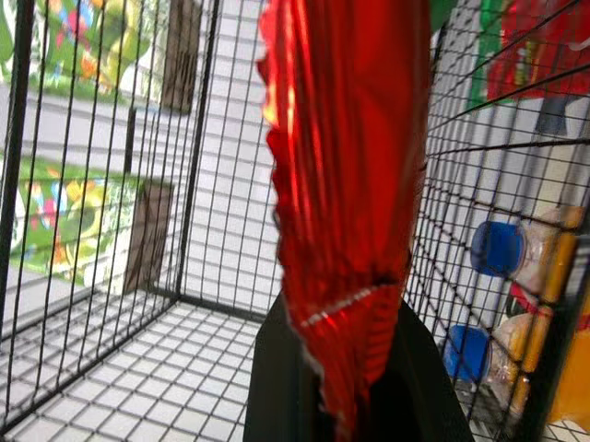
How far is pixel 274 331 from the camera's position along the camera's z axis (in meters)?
0.066

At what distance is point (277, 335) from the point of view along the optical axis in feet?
0.212

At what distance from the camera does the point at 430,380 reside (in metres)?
0.063

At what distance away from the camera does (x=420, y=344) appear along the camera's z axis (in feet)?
0.224

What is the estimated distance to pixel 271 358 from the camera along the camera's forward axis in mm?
63

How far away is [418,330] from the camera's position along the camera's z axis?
0.071 meters

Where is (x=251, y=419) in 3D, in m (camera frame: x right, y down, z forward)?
(-0.007, 0.032, 0.059)

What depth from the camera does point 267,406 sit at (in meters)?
0.058

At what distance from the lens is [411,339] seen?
0.068m

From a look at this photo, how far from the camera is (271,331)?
0.066 metres

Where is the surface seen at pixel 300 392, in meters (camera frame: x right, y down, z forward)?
(0.001, 0.027, 0.058)
